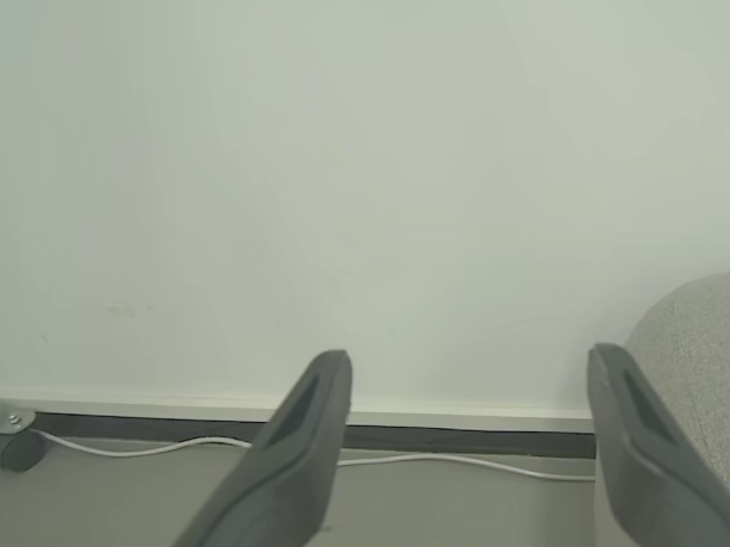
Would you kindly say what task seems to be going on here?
No clear task; facing a wall
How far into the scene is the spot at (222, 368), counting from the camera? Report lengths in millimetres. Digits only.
790
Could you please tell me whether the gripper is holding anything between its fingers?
No, there is nothing between the gripper's fingers.
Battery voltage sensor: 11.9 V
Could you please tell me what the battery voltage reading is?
11.9 V
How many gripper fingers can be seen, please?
Two gripper fingers can be seen.
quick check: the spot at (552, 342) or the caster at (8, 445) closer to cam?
spot at (552, 342)
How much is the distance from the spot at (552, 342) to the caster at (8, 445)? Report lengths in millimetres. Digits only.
747
